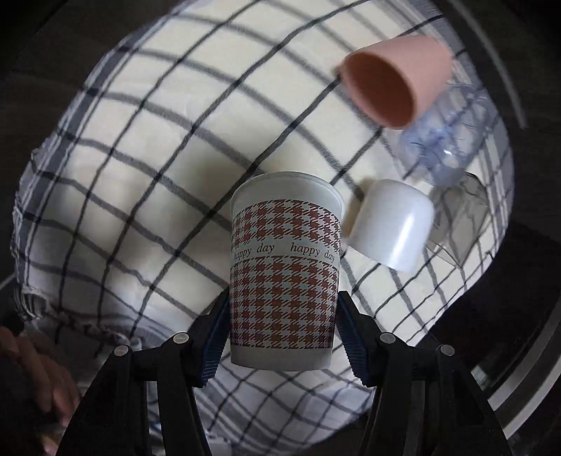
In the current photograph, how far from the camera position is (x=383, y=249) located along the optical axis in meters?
0.149

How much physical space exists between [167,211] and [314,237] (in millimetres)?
141

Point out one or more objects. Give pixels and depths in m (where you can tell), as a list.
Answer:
- checked cloth (140, 168): 0.153 m
- pink cup (393, 77): 0.115 m
- paper cup (284, 270): 0.090 m
- clear plastic bottle (445, 140)
- white cup (389, 225): 0.146 m

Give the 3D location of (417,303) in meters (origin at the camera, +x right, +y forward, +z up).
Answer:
(0.190, 0.257, -0.089)

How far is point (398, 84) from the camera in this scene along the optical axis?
0.376 feet

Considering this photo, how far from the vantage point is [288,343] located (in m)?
0.083

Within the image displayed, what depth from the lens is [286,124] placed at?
0.161m

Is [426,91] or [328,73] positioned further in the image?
[328,73]

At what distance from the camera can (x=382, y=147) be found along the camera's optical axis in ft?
0.581

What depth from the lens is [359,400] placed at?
0.291m

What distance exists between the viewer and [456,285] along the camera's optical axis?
0.859ft

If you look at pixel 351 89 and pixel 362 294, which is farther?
pixel 362 294

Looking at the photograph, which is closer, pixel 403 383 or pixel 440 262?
pixel 403 383

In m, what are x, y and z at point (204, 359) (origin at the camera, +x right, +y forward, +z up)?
(-0.029, 0.066, -0.043)

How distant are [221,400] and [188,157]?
0.329m

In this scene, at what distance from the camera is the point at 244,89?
14.5 cm

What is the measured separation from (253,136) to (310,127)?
0.049m
